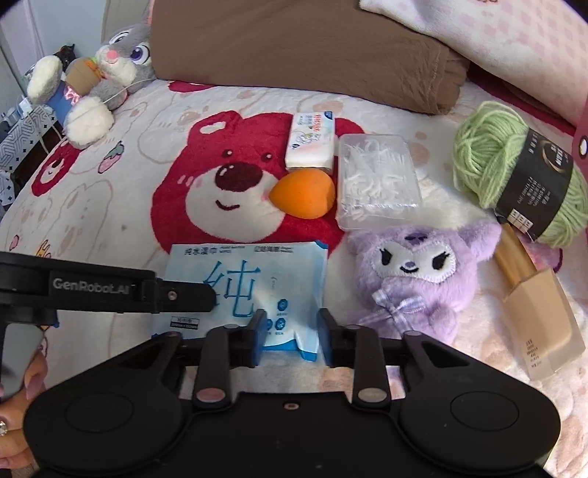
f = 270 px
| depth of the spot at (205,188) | 26 cm |
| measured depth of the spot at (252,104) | 32 cm |
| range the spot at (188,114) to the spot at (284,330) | 37 cm |
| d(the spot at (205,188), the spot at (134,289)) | 18 cm |
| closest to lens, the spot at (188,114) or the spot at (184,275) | the spot at (184,275) |
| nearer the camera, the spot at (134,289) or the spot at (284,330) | the spot at (134,289) |
